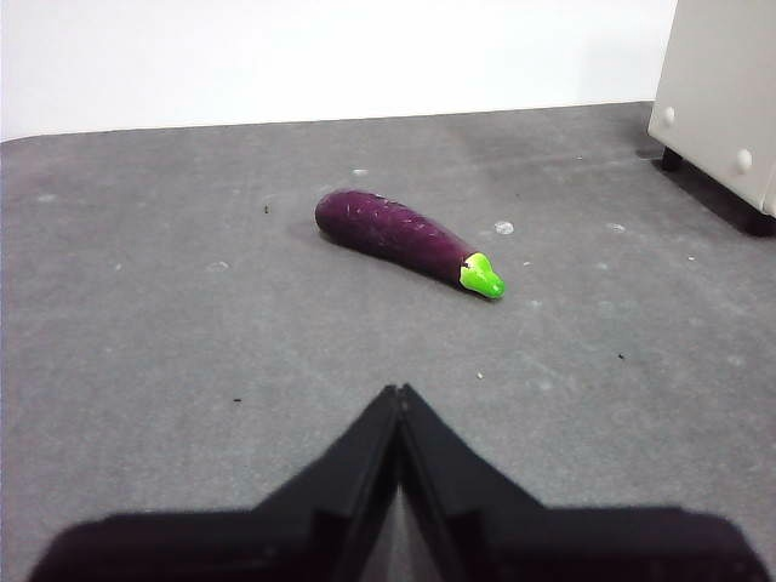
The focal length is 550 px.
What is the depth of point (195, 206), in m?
0.50
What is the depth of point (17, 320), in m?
0.35
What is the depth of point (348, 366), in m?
0.31
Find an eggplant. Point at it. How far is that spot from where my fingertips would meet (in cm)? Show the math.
Where the fingertips would meet: at (401, 424), depth ≈ 12.3 cm
Eggplant: at (367, 223), depth ≈ 40.1 cm
Forward = object depth − fingertip depth = 40.1 − 12.3 = 27.8 cm
Right of the fingertips ≈ -2.2 cm
Down from the fingertips ≈ -7.9 cm
Distance = √(forward² + right² + down²) = √(27.8² + (-2.2)² + (-7.9)²) = 29.0 cm
